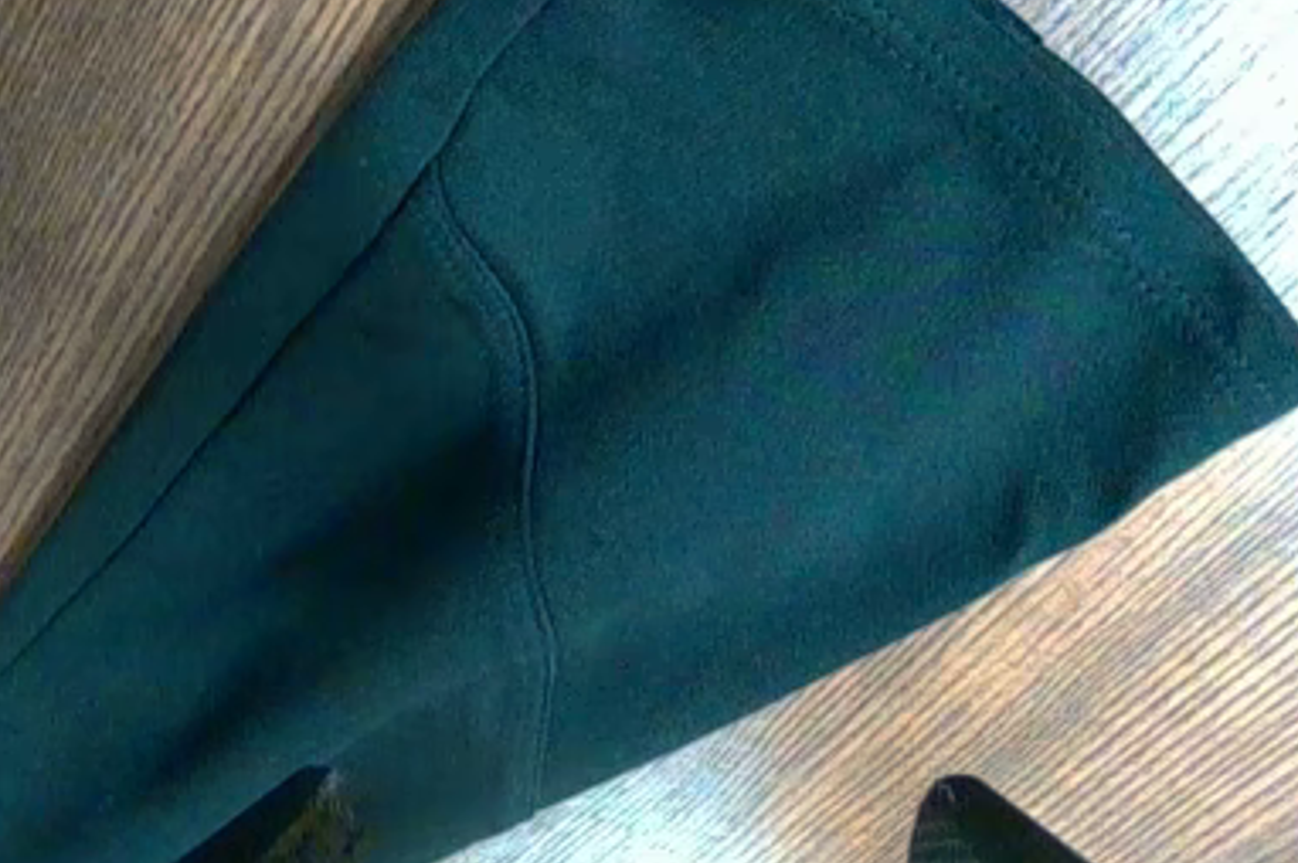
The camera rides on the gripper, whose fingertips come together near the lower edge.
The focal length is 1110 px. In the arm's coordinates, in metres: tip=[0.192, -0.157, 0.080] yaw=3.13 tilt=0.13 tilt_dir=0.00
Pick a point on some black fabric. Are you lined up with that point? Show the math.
Black fabric: at (728, 321)
Going straight down, the gripper lands at: (708, 408)
Error right in the image ≈ 0.003 m
Error up in the image ≈ 0.015 m
Image right, in the arm's axes = (cos(yaw), sin(yaw)) = (cos(3.13), sin(3.13)) = (-1.000, 0.012)
Image up, in the arm's axes = (-sin(yaw), cos(yaw)) = (-0.012, -1.000)
Move = error right · image right + error up · image up = 0.003 · (-1.000, 0.012) + 0.015 · (-0.012, -1.000) = (-0.003, -0.015) m
Target = tip + move = (0.192, -0.157) + (-0.003, -0.015) = (0.189, -0.172) m
Length of the move = √((-0.003)² + (-0.015)²) = 0.015 m
Lined up (within 0.02 m)? 0.015 < 0.02, so yes
